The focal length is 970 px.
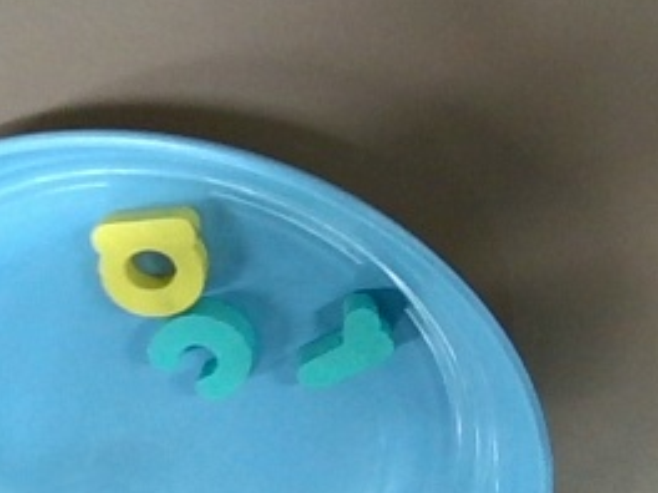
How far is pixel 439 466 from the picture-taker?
0.813ft

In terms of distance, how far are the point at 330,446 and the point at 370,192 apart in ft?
0.23

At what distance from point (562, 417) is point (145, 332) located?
4.29 inches

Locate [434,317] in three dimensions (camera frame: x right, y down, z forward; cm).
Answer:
(2.4, 1.6, 22.0)

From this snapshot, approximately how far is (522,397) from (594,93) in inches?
2.70

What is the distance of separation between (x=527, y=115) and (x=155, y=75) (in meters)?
0.08

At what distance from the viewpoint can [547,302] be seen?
9.26 inches

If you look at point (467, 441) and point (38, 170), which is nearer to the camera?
point (38, 170)

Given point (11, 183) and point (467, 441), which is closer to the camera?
point (11, 183)

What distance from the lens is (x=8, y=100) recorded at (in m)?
0.21

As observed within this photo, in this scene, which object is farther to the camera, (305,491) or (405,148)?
(305,491)

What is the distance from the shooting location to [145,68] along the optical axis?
0.686 ft

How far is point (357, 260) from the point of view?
0.720ft

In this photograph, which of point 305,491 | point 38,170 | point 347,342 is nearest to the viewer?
point 38,170

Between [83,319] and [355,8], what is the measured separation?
10.0 cm

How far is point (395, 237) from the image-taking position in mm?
196

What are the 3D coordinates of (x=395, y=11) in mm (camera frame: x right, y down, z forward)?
(14, -49, 202)

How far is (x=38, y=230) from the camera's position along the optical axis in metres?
0.22

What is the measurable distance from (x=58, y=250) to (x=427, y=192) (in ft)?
0.28

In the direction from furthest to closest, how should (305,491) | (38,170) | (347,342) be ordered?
1. (305,491)
2. (347,342)
3. (38,170)

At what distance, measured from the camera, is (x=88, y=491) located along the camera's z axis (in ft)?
0.85

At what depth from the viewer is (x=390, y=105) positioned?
21.2cm

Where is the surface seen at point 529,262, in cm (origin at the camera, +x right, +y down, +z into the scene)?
(4.8, 0.4, 23.0)
